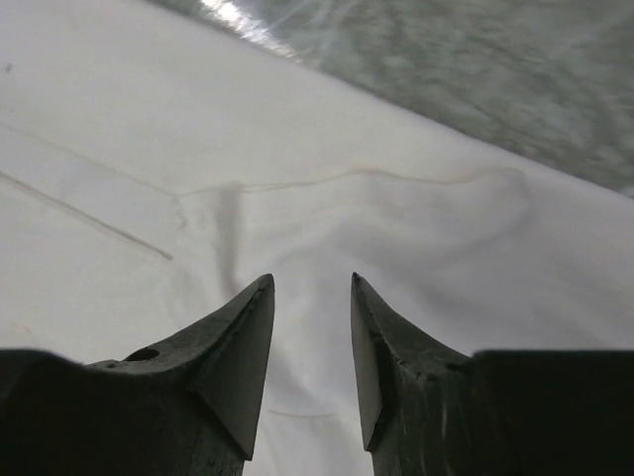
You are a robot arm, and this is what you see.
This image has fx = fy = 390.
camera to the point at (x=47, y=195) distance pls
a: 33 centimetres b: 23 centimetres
b
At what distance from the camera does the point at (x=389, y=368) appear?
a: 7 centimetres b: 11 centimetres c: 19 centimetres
a
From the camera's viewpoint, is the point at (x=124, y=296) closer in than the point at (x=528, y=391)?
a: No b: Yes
a
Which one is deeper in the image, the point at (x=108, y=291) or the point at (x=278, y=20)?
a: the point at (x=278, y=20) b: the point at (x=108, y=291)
b
